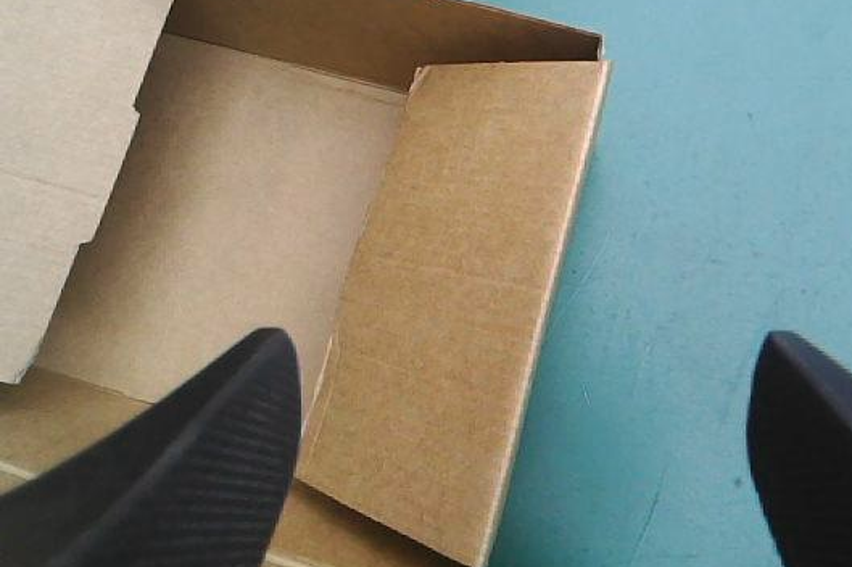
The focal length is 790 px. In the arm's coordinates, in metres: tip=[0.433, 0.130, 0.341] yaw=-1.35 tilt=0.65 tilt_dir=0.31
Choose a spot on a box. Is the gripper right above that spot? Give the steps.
Box: at (356, 165)
Spot straight below the gripper: (549, 404)
Error right in the image ≈ -0.096 m
Error up in the image ≈ 0.114 m
Image right, in the arm's axes = (cos(yaw), sin(yaw)) = (cos(-1.35), sin(-1.35)) = (0.219, -0.976)
Image up, in the arm's axes = (-sin(yaw), cos(yaw)) = (0.976, 0.219)
Move = error right · image right + error up · image up = -0.096 · (0.219, -0.976) + 0.114 · (0.976, 0.219) = (0.090, 0.119) m
Target = tip + move = (0.433, 0.130) + (0.090, 0.119) = (0.523, 0.249) m
Length of the move = √(0.090² + 0.119²) = 0.149 m
Lined up (within 0.02 m)? 0.149 ≥ 0.02, so no
